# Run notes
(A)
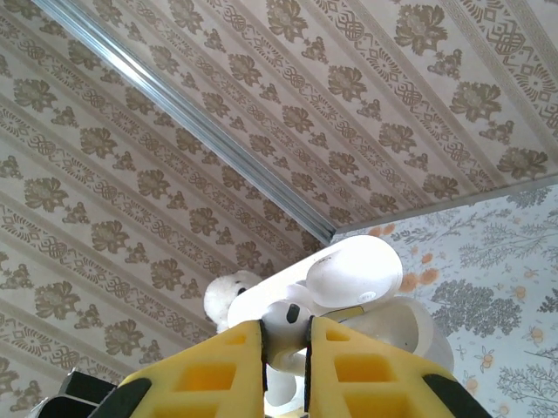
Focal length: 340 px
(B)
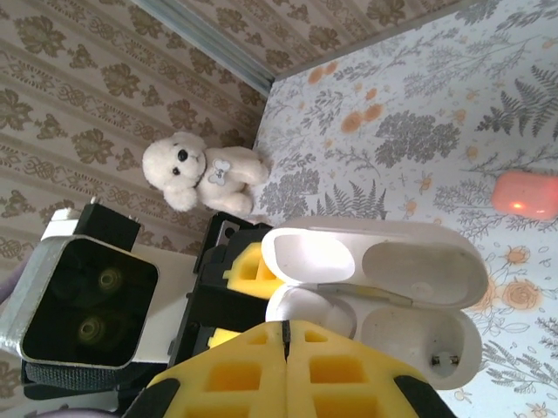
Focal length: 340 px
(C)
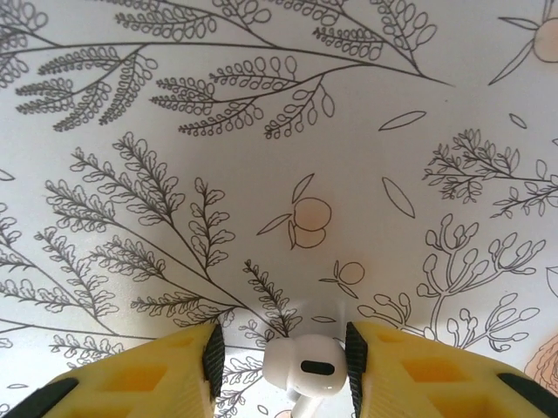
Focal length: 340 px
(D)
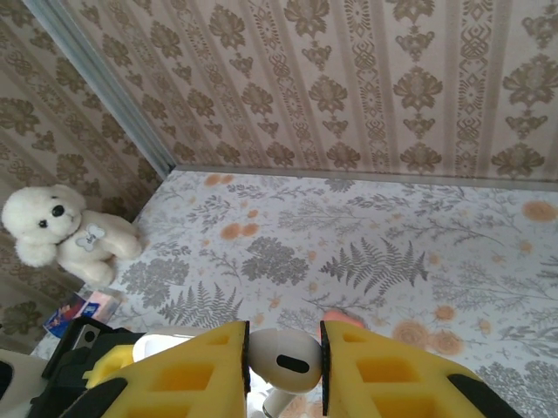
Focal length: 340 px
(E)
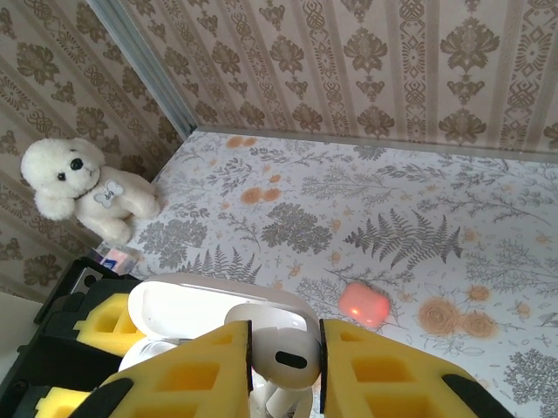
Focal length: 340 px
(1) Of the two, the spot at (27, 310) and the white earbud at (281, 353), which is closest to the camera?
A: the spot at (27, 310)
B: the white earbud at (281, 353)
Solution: B
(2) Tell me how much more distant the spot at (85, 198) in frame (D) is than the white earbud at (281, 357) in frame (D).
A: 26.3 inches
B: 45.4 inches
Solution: A
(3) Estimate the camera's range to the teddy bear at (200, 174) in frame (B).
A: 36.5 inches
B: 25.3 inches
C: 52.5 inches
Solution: B
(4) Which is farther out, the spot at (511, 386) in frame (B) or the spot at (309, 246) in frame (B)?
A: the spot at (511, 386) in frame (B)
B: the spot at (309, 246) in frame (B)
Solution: A
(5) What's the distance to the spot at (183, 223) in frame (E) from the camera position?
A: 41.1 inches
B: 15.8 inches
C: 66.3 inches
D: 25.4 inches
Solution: D
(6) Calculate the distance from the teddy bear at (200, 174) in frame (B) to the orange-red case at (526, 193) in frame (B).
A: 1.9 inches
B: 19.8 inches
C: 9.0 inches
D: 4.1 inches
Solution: B
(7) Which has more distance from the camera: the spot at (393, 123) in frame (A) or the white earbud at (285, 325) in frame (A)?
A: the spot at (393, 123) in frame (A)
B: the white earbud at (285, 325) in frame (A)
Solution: A
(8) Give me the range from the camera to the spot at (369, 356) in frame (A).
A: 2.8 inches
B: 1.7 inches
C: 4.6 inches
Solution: A
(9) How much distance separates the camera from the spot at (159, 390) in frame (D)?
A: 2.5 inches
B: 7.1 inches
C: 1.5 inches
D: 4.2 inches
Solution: A
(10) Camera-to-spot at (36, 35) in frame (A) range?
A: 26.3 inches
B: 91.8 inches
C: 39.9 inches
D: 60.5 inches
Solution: A
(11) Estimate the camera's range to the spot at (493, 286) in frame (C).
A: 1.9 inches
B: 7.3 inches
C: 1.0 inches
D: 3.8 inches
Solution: D
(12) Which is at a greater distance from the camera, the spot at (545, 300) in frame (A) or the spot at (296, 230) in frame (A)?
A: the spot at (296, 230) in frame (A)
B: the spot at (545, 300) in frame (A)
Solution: A
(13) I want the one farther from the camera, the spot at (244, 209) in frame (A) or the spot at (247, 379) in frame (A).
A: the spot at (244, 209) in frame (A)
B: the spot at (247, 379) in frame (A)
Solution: A
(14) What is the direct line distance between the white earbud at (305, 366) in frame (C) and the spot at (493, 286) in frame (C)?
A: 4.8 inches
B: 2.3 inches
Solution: B
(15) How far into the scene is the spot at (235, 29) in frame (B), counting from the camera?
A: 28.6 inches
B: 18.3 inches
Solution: A
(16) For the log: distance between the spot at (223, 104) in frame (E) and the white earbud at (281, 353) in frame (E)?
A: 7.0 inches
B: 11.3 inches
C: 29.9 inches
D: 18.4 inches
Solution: C
